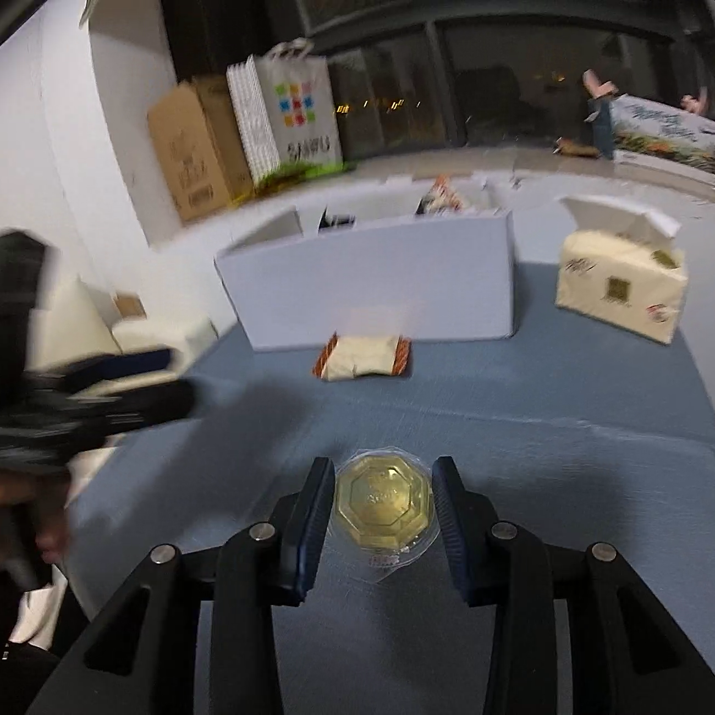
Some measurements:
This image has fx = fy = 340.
Moving a pointer leftward across the image, is the tissue pack reached after the jelly cup?
Answer:
No.
Is the tissue pack's pixel x-coordinate less than half the image width?
Answer:
No.
A rangefinder aimed at the jelly cup accidentally measured the tissue pack instead. Is the resulting reading for the jelly cup too high or too low?
Answer:
Too high.
